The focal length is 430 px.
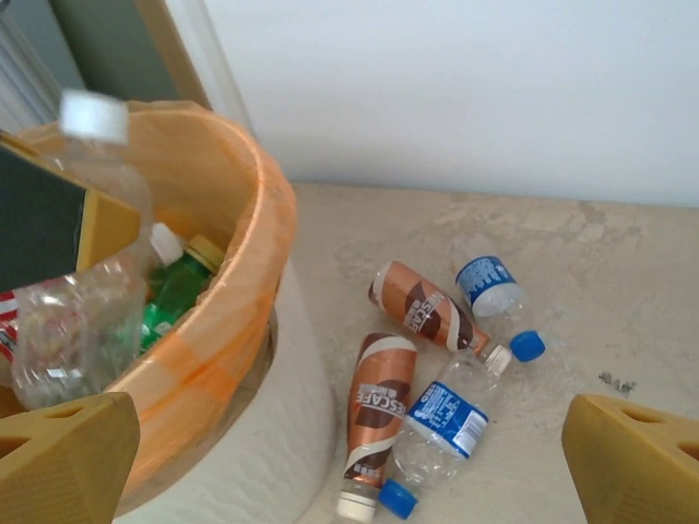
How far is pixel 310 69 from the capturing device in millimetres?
597

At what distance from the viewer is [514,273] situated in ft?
1.73

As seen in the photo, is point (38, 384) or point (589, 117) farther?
point (589, 117)

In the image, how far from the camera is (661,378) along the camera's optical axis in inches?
16.28

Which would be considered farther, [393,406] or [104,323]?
[393,406]

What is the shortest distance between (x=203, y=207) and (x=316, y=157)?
382 mm

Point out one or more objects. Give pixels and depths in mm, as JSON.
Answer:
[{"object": "green bottle", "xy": [176, 288], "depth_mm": 290}]

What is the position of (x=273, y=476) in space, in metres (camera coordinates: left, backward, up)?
(0.052, -0.302, -0.153)

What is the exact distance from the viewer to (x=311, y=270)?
592mm

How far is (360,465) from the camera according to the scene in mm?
374

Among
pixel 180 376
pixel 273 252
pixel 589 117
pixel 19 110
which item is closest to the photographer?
pixel 180 376

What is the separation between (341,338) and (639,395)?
0.31 m

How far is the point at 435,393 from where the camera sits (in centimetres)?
39.1

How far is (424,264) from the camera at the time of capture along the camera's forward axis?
0.56 metres

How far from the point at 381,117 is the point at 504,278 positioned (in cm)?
29.8

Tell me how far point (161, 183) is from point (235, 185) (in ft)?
0.24

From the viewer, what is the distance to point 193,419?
0.566ft

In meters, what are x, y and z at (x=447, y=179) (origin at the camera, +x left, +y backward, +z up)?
(-0.153, -0.655, 0.122)
